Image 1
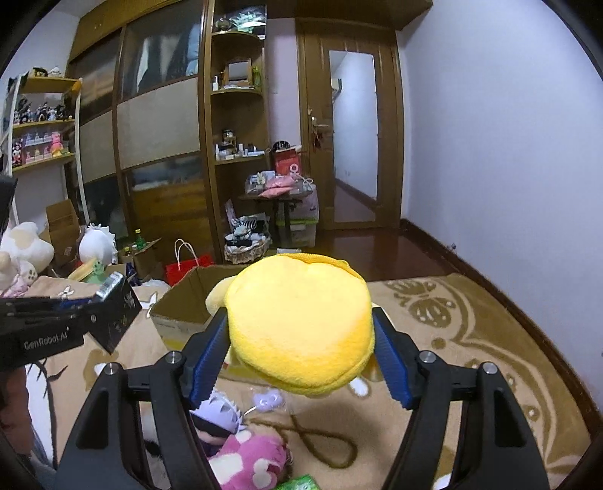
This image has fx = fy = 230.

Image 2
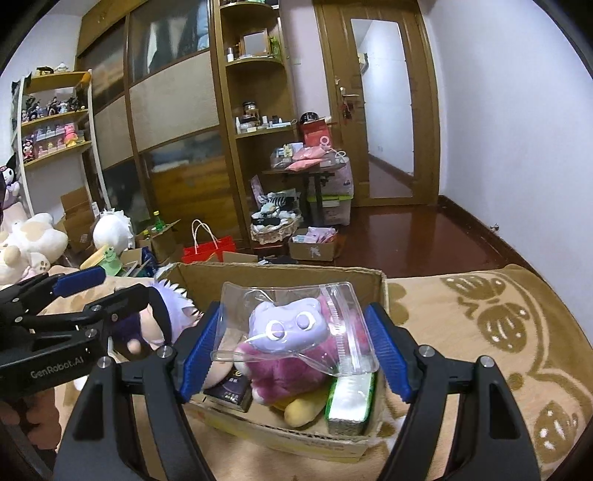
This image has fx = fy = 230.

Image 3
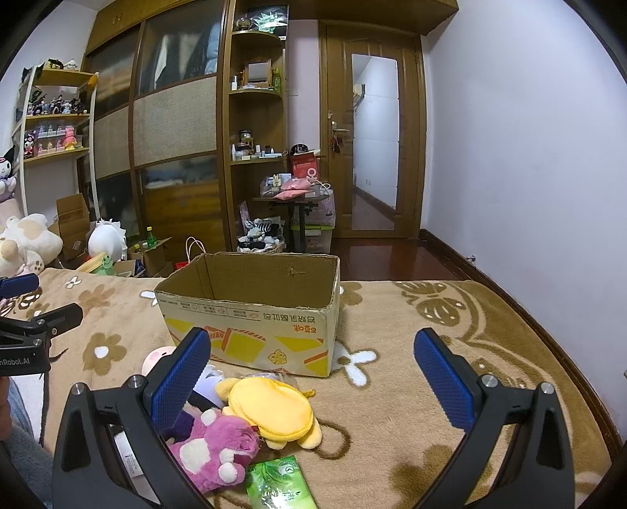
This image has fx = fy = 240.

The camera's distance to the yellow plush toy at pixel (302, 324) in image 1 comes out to 9.8 cm.
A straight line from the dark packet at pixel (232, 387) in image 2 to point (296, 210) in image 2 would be 125.3 cm long.
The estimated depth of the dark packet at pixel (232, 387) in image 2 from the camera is 19.1 cm.
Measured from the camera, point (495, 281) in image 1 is 95.3 cm away.
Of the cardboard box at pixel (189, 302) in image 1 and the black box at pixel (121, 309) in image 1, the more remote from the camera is the cardboard box.
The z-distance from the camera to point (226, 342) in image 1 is 9.6 cm.
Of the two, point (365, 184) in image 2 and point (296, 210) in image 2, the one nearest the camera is point (296, 210) in image 2.
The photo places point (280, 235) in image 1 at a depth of 159.0 cm.
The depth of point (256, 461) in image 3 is 17.6 cm.
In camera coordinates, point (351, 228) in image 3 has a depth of 208.1 cm.
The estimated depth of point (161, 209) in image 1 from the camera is 137.2 cm.
